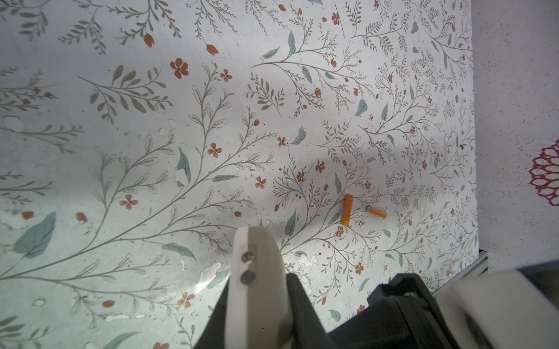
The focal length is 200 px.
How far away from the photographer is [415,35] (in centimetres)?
37.8

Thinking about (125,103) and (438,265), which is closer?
(125,103)

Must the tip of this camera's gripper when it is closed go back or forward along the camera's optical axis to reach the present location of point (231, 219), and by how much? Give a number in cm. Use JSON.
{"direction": "forward", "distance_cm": 11.7}

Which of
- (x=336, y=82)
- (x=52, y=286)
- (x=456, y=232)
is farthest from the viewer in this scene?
(x=456, y=232)

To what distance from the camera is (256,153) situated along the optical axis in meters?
0.224

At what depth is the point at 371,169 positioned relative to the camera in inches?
12.55

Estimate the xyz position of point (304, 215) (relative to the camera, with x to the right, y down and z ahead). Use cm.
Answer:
(5.4, 5.3, 25.6)

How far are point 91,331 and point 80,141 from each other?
14.4 cm

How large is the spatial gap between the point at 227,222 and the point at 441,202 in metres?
0.484

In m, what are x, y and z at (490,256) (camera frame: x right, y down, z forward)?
(0.637, 0.218, 0.546)

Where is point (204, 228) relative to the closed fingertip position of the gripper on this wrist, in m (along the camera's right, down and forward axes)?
(-0.058, 0.002, 0.105)

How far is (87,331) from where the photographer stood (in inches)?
6.20

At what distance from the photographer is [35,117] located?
0.471ft

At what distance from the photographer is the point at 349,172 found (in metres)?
0.295

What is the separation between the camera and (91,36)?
6.22 inches

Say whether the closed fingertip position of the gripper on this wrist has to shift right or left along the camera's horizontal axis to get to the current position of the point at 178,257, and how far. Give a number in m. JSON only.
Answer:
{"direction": "left", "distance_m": 0.080}

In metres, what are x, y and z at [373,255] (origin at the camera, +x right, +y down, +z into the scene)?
(0.183, 0.128, 0.322)

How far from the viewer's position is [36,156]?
0.144 m

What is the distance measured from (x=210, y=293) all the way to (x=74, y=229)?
13.0 cm

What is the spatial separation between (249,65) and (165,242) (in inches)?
7.61

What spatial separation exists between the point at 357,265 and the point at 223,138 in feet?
0.895

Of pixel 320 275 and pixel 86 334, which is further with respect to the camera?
pixel 320 275

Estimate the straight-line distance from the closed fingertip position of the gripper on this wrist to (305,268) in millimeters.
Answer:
186

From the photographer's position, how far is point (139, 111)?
6.80 inches

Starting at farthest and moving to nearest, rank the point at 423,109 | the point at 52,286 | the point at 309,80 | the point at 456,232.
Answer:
the point at 456,232
the point at 423,109
the point at 309,80
the point at 52,286

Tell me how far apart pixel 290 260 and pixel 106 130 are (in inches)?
9.02
